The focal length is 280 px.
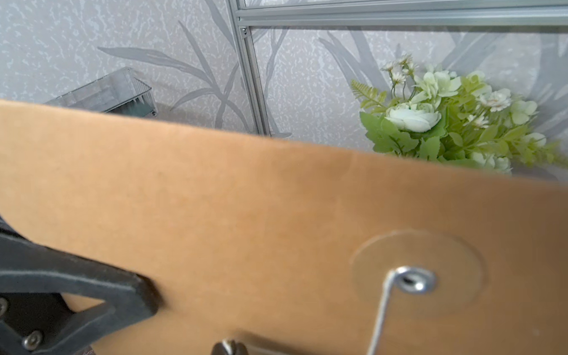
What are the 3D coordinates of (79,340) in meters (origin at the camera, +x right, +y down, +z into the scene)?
(-0.083, 0.062, 0.098)

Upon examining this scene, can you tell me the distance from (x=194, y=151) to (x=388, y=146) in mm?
392

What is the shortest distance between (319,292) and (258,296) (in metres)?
0.02

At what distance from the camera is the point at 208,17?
0.67m

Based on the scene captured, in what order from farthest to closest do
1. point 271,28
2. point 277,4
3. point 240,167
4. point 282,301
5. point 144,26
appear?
point 271,28 → point 277,4 → point 144,26 → point 282,301 → point 240,167

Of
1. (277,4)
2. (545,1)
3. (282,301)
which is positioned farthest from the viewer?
(277,4)

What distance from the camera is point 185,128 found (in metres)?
0.06

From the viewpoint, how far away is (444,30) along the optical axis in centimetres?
47.4

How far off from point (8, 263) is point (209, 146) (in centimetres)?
8.7

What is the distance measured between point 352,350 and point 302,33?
63.9 cm

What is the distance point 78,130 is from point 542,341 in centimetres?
11.4

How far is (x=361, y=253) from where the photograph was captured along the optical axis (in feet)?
0.23

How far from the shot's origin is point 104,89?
1.772 feet

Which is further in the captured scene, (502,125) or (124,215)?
(502,125)

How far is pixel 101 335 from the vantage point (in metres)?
0.10

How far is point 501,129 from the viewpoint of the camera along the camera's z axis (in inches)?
15.88

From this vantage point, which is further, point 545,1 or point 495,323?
point 545,1

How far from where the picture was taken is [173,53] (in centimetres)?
63.7

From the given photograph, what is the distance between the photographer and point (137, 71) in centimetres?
59.0

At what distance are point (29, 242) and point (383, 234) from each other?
118mm

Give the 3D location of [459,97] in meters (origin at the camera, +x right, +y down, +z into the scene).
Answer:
(0.194, -0.084, 0.378)

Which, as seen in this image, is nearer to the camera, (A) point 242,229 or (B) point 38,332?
(A) point 242,229

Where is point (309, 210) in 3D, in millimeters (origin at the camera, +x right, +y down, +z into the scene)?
(5, 7, 67)
